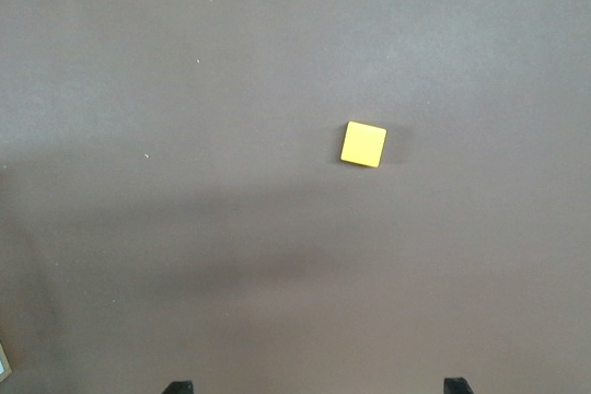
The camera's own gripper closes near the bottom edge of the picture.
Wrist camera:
the yellow block at (x=362, y=147) forward separation from fingertips along the gripper's pointing direction (cm) = 41.4
the yellow block at (x=362, y=147) side-to-side offset from the jaws (cm) = right: 3.5
Up/down (gripper camera) from the gripper's centerline to the yellow block at (x=362, y=147) = up
